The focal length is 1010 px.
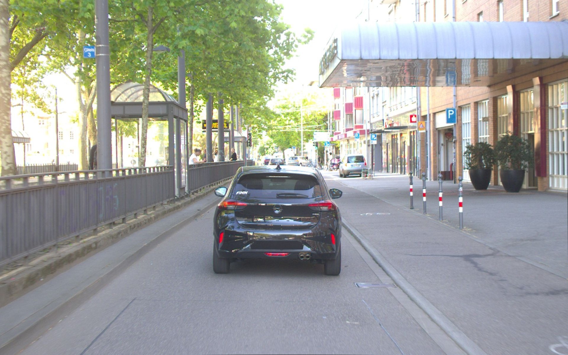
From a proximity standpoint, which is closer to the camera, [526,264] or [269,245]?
[269,245]

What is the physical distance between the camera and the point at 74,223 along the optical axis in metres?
12.8

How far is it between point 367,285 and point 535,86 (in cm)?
2683

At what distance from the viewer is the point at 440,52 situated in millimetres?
31583

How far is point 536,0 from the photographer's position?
126 feet

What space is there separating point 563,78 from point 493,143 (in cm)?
578

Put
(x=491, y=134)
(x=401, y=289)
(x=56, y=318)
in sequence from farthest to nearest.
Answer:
(x=491, y=134)
(x=401, y=289)
(x=56, y=318)

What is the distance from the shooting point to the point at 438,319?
9.92 metres

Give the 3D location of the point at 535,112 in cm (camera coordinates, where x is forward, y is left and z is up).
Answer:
(3874, -967, 231)

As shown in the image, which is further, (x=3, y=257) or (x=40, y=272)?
(x=40, y=272)

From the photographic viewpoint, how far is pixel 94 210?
1420 centimetres

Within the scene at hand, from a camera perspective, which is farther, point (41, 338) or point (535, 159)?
point (535, 159)

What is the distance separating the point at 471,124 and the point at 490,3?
24.7ft

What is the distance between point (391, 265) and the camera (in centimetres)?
1464

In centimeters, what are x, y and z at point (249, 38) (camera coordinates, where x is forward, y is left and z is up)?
(2360, 77, 312)

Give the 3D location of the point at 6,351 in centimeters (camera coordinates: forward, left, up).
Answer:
(746, 202, -130)

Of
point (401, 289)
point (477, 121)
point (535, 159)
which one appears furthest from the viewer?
point (477, 121)

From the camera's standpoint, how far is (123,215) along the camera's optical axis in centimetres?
1680

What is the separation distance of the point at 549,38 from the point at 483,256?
711 inches

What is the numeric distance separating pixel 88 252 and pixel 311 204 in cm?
291

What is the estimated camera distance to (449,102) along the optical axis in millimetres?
56056

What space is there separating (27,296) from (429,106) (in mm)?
54585

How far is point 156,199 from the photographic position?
20886mm
